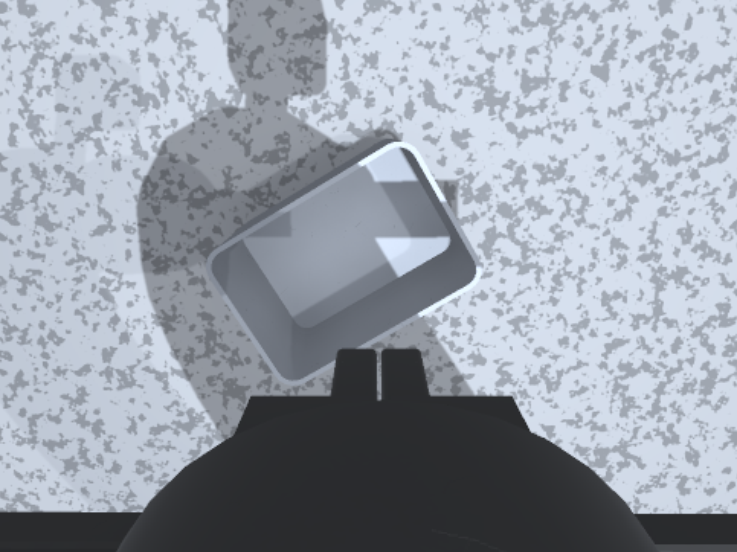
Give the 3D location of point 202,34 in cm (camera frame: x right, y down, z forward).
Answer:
(-9.5, -13.9, 35.8)

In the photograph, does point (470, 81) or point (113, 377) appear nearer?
point (470, 81)

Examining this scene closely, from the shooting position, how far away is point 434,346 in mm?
404

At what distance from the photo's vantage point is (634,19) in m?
0.361

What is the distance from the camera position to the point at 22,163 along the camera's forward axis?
37.3cm

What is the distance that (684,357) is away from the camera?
16.10 inches

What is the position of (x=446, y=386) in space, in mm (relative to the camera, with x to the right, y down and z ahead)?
(51, 73, 411)

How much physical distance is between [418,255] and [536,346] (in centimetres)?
9.9

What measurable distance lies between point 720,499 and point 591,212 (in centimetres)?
22.5

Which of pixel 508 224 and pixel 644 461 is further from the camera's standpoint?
pixel 644 461

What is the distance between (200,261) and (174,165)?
0.060 m

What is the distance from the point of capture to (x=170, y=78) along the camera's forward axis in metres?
0.363

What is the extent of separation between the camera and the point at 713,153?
0.379 m

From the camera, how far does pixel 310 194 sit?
29.2 centimetres

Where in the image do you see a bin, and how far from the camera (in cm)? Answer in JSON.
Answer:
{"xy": [344, 261], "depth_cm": 38.7}

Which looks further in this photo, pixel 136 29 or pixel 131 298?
pixel 131 298

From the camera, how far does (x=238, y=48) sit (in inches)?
14.19

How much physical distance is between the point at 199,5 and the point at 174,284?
0.543 feet
